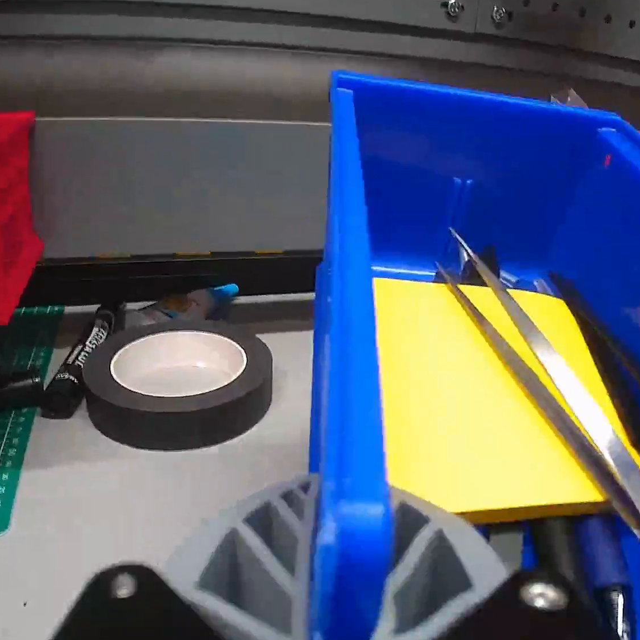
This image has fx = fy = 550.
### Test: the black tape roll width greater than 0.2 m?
No.

